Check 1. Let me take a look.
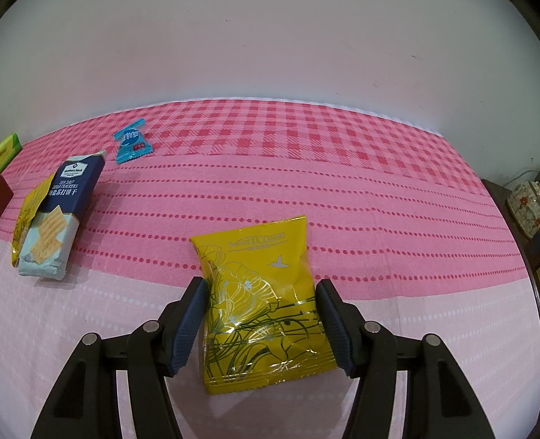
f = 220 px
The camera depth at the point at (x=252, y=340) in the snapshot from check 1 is 9.0 centimeters.
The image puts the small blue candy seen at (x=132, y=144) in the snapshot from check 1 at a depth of 20.1 centimeters.
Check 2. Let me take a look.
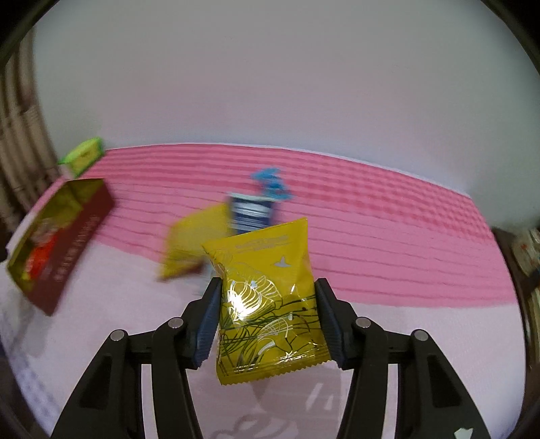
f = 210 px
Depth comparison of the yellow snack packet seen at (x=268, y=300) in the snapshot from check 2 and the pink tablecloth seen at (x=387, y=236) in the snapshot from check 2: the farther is the pink tablecloth.
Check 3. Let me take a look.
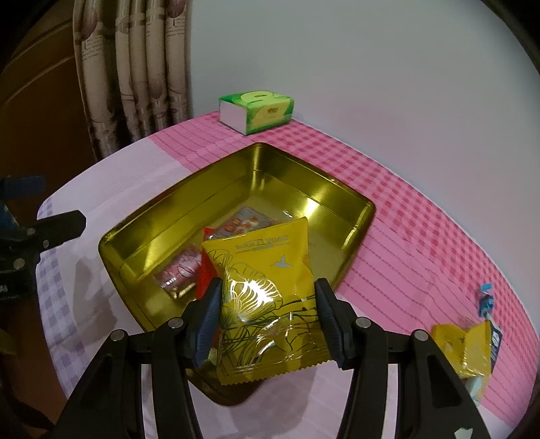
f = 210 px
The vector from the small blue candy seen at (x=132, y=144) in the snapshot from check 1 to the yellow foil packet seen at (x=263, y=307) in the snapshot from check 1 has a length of 21.8 centimeters.
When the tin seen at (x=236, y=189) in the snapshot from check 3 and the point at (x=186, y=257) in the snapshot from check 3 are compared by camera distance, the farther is the tin seen at (x=236, y=189) in the snapshot from check 3.
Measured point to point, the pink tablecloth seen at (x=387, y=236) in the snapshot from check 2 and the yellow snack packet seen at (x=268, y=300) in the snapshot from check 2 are 22.1 centimeters apart.
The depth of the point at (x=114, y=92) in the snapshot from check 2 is 34.0 centimeters.
